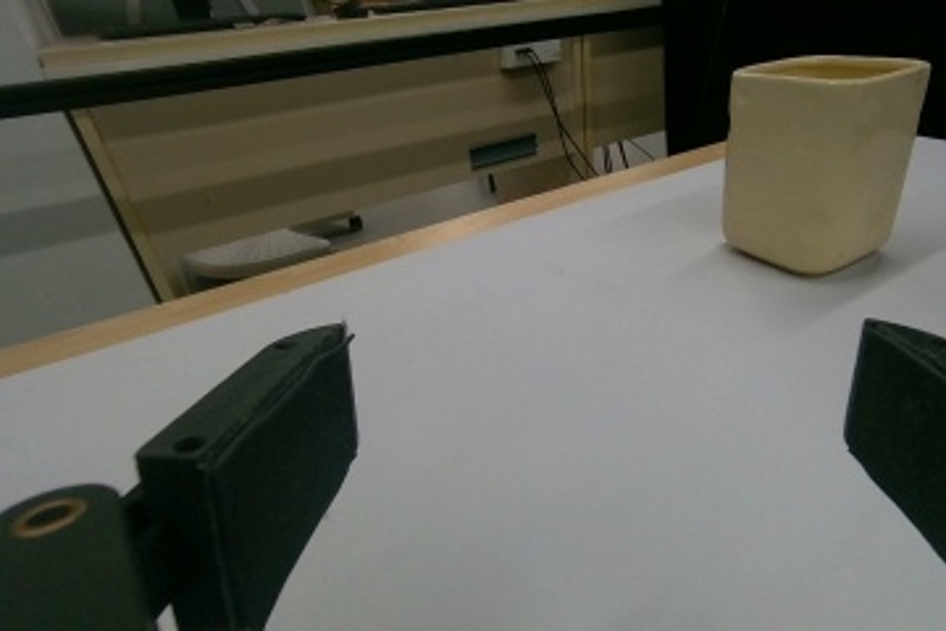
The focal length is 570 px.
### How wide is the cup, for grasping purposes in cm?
9.7

